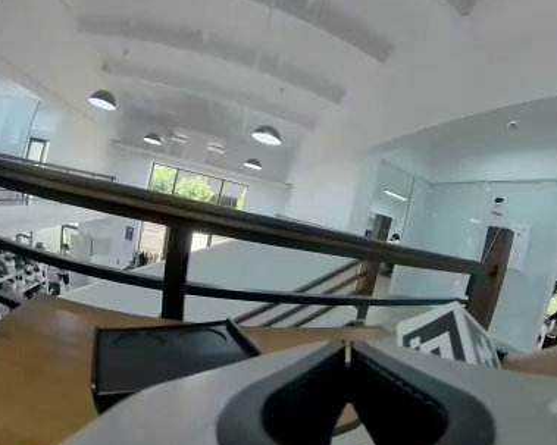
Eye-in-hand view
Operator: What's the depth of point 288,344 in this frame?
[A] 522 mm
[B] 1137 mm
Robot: A
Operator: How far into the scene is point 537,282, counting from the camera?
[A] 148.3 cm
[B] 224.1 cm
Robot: A
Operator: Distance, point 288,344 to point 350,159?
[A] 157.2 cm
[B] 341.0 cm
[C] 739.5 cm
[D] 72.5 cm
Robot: B
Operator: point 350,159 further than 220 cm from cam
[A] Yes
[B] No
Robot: A
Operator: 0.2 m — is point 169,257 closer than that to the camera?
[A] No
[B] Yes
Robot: A
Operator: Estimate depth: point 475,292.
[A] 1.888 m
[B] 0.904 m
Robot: B
